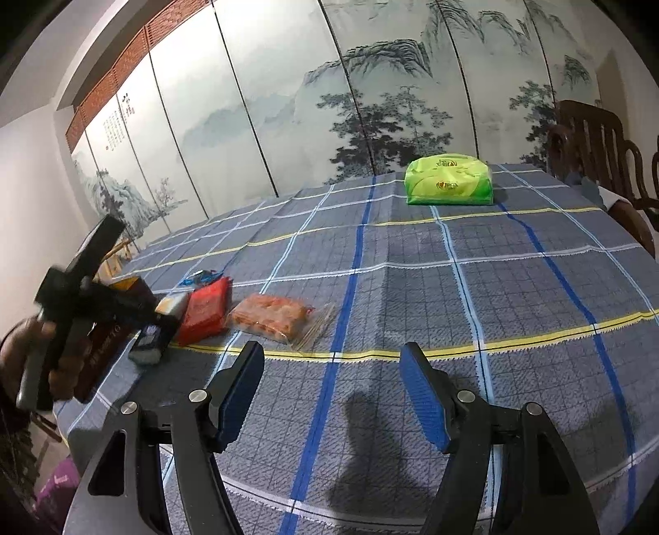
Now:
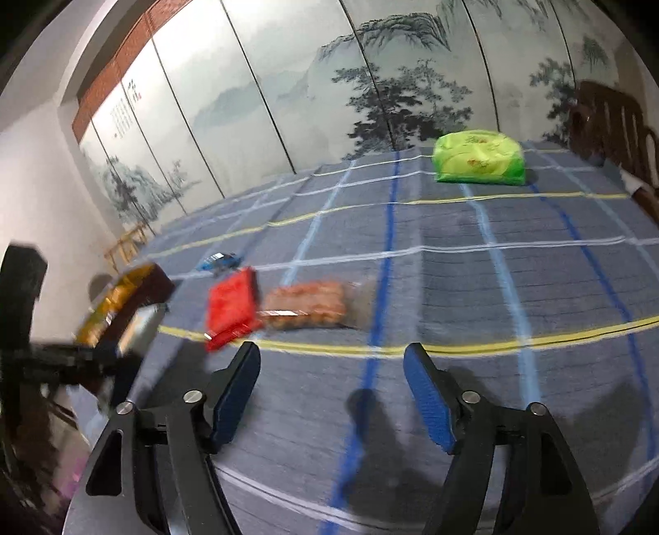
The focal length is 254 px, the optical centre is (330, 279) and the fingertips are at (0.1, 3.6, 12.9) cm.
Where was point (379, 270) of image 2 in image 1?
[346, 286]
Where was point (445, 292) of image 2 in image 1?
[406, 304]
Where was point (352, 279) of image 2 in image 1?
[319, 294]
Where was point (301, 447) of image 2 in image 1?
[268, 443]
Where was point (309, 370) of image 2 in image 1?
[277, 374]
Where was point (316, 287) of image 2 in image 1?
[285, 300]
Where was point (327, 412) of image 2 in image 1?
[292, 412]
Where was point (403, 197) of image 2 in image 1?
[374, 219]
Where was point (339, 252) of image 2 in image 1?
[311, 270]
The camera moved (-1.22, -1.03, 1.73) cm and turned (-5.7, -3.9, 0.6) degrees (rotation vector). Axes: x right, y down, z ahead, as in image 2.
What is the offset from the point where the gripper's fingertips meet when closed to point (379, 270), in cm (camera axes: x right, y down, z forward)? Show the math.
Same point in image 1: (346, 286)
Lens distortion: small
Corrected for the turn = (346, 286) rotated by (5.7, 3.9, -0.6) degrees = (363, 260)
Shift in x = 363 - 379 = -16 px
Pixels from centre = 363 - 330 = 33 px
Depth = (focal length × move right - pixels from centre × move ahead) / shift = (254 × (-1.22) - 33 × 1.73) / (-16) = (-309.88 - 57.09) / (-16) = -366.97 / (-16) = 22.9 cm
Right of the camera ≈ 4.6 cm
Down from the camera ≈ -0.8 cm
Offset = (right, down, depth) - fingertips = (4.6, -0.8, 22.9) - (0.1, 3.6, 12.9) = (4.5, -4.4, 10.0) cm
Between the fingers? no
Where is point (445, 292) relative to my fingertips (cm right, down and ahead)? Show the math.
Same point in image 1: (406, 304)
Lens distortion: too large to triangulate
Estimated depth ≈ 18.1 cm
Right of the camera ≈ 8.9 cm
Down from the camera ≈ 1.0 cm
Offset = (right, down, depth) - fingertips = (8.9, 1.0, 18.1) - (0.1, 3.6, 12.9) = (8.8, -2.6, 5.2) cm
Between the fingers? no
